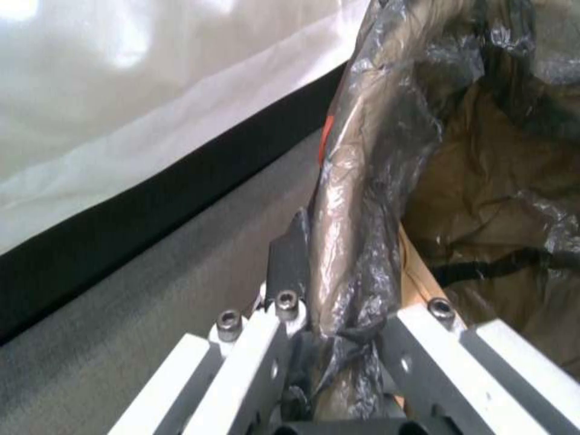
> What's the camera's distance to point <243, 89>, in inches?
6.8
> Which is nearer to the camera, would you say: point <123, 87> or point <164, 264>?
point <123, 87>
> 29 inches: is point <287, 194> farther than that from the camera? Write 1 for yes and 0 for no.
0
